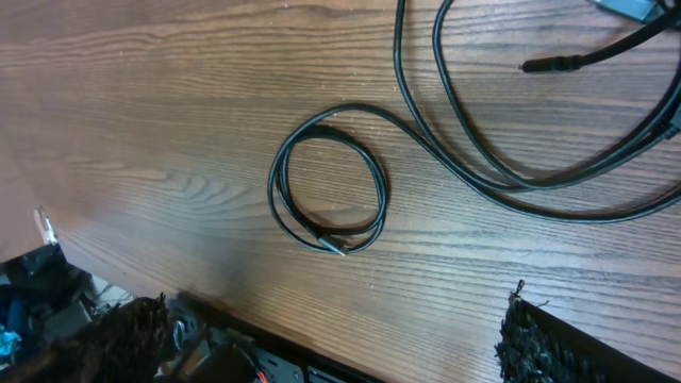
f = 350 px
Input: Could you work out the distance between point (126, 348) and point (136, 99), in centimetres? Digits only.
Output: 39.1
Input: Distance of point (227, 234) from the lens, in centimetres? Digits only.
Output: 40.7
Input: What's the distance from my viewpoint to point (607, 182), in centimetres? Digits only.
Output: 20.0
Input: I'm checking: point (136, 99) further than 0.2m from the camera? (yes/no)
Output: yes
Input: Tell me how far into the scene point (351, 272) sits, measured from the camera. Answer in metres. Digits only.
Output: 0.330
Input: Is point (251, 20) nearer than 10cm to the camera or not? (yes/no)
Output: no
